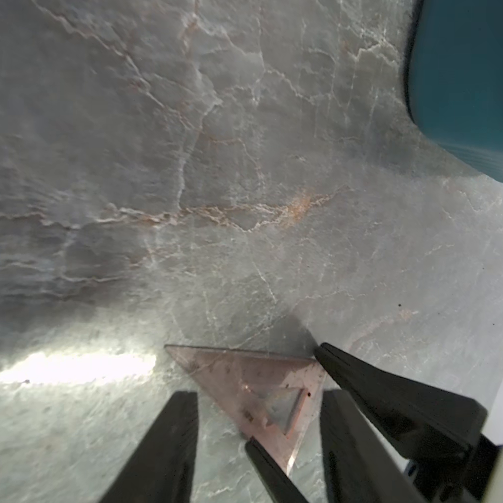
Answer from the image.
Please estimate the fingertips' distance from the triangle @ (264, 389). The Euclidean distance from the gripper fingertips to the triangle @ (264, 389) is 3.4 inches.
